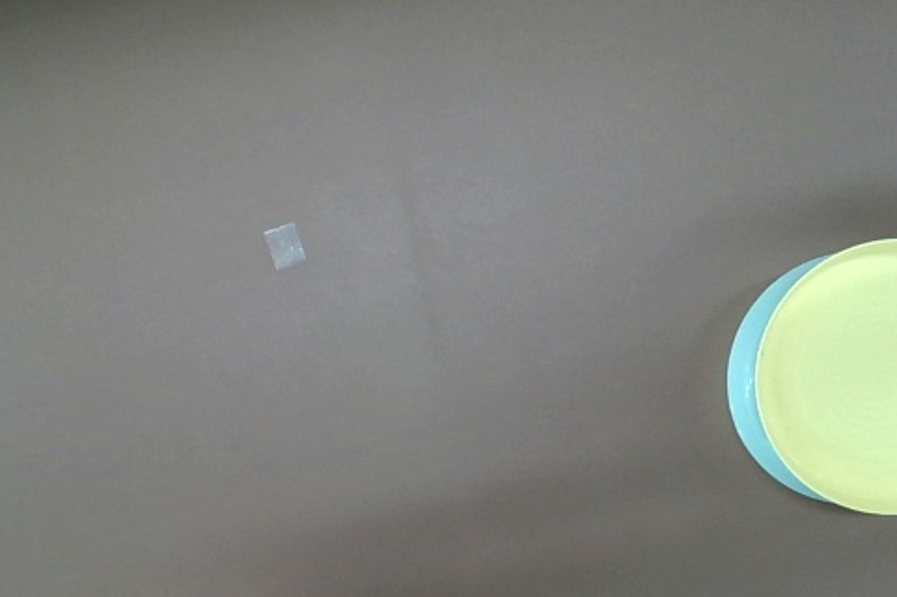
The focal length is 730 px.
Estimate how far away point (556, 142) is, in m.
0.515
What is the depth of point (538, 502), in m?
0.533
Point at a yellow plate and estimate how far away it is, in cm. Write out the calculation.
Location: (875, 375)
Endpoints: (864, 245), (864, 510)
Span in the image = 510 - 245 = 265 px
Real span ≈ 18.4 cm
Distance = focal length · real span / span in the image = 730 · 18.4 / 265 = 50.7 cm
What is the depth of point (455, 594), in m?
0.541
